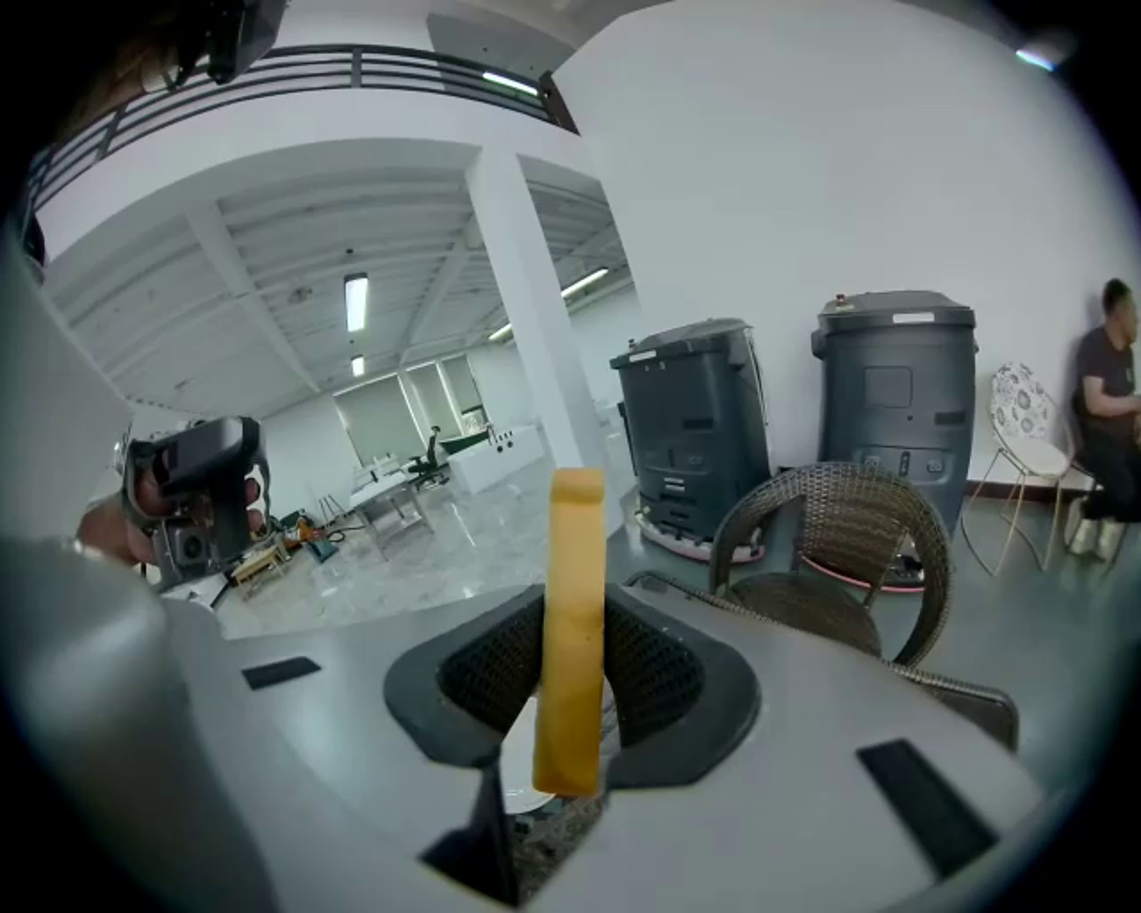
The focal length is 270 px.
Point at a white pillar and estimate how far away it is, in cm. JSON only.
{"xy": [532, 305], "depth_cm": 116.5}
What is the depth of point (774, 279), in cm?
107.8
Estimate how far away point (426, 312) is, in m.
3.074
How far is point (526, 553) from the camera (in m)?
2.142
